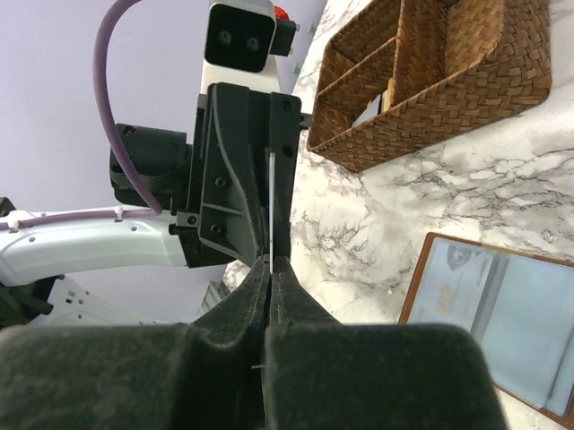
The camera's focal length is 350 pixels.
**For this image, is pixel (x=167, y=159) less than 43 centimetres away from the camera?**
Yes.

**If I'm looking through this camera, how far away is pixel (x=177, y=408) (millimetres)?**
Estimated at 34 millimetres.

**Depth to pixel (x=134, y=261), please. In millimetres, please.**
Maybe 351 millimetres.

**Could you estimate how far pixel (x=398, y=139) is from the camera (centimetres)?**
It's about 39.4 centimetres away.

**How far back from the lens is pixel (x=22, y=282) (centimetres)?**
Maybe 35.1 centimetres.

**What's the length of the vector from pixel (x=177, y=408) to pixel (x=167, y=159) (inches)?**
Looks like 10.5 inches.

